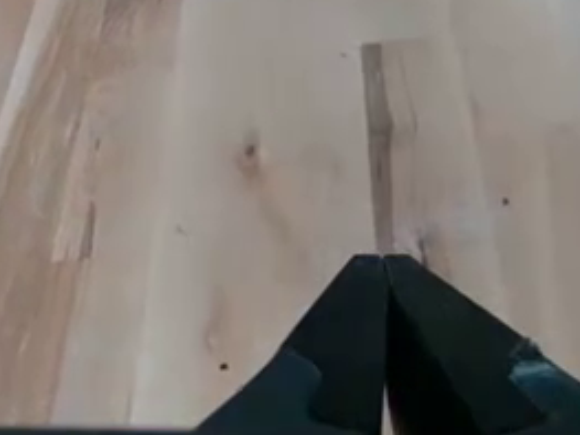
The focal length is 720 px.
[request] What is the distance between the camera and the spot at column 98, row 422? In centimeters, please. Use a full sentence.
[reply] Along the camera's viewing axis, the spot at column 98, row 422 is 26.1 centimeters out.
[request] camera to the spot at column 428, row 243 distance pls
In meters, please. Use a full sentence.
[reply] The depth of the spot at column 428, row 243 is 0.269 meters.
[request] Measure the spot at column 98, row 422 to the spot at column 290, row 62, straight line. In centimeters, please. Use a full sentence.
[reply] The direct distance between the spot at column 98, row 422 and the spot at column 290, row 62 works out to 17.3 centimeters.
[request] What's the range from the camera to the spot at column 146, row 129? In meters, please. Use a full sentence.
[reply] The distance from the camera to the spot at column 146, row 129 is 0.327 meters.
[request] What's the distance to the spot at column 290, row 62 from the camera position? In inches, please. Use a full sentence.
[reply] From the viewpoint of this photo, the spot at column 290, row 62 is 13.0 inches away.
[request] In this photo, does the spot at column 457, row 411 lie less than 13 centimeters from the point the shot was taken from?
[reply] Yes.
